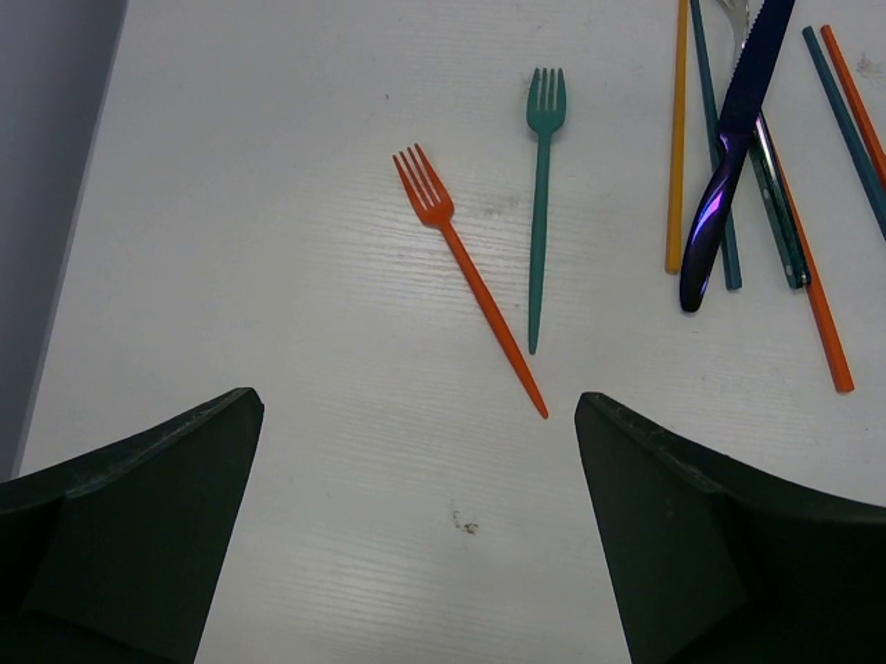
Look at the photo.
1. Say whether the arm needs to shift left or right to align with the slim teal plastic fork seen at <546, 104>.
right
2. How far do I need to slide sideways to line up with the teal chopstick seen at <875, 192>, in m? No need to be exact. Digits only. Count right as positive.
0.25
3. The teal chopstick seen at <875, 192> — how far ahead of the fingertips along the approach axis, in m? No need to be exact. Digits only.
0.17
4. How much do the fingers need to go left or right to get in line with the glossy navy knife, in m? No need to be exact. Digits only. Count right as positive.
0.18
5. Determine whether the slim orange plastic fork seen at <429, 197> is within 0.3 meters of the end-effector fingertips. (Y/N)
Y
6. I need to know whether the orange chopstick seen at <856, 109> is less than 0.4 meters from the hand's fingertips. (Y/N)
Y
